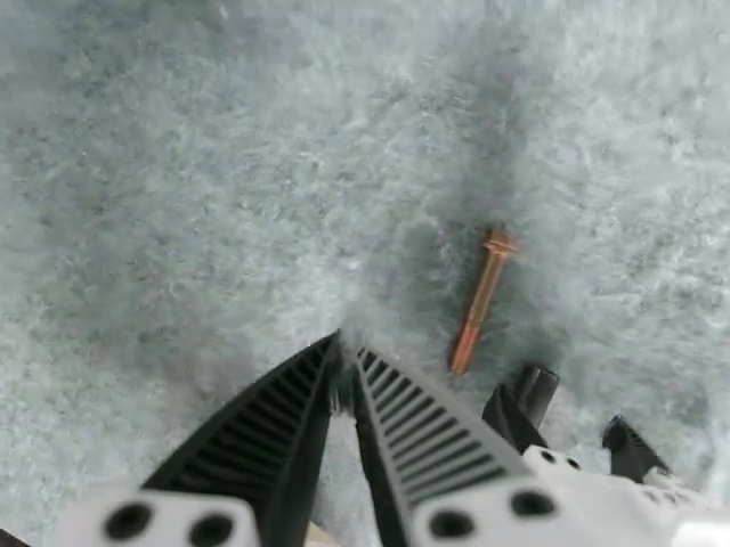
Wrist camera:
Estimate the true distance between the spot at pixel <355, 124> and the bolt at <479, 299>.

4.1 in

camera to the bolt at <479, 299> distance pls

9.9 in

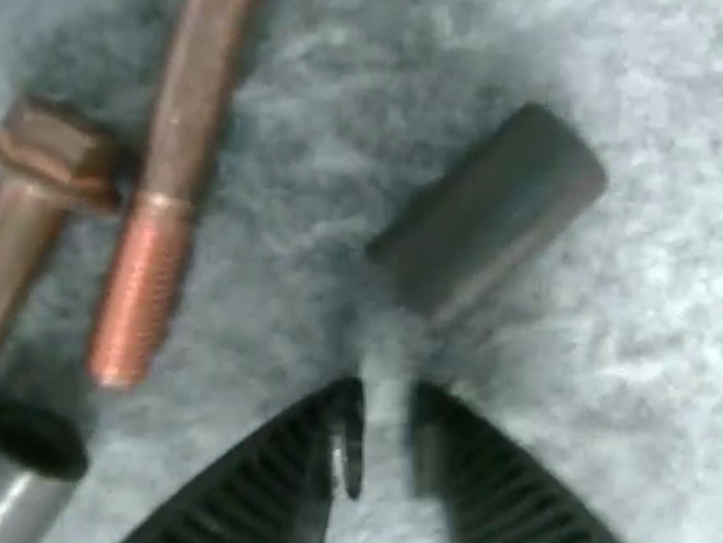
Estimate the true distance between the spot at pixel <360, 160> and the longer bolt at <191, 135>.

0.9 in

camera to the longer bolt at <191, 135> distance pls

4.0 in

